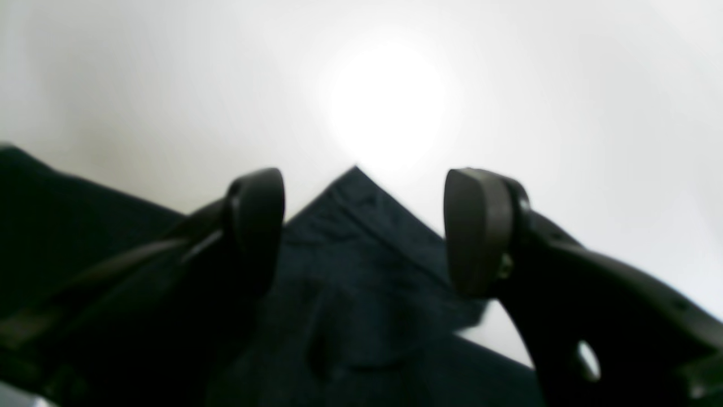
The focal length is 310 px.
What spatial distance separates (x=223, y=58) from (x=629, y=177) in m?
0.251

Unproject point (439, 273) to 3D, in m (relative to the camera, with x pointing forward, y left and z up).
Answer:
(0.162, -0.038, -0.035)

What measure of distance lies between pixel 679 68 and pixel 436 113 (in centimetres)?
18.5

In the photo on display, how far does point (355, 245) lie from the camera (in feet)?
0.527

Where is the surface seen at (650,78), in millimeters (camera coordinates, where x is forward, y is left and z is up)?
(204, -192, 86)

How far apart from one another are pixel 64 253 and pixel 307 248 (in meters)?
0.108

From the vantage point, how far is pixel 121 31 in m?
0.163

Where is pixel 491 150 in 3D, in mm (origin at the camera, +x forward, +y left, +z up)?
(178, -72, 33)

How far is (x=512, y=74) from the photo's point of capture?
0.622ft

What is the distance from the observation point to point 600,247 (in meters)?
0.178

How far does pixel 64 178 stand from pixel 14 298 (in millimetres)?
56

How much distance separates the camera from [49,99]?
0.152 m

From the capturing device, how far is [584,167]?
18.6 cm

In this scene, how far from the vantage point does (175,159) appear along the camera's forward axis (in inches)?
6.07

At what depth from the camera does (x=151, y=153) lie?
0.153 meters

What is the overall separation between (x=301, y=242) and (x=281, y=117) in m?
0.068

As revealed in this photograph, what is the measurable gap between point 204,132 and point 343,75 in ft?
0.266

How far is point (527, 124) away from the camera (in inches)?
7.28

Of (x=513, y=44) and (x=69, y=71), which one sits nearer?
(x=69, y=71)

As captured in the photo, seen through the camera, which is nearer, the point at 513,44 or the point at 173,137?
the point at 173,137
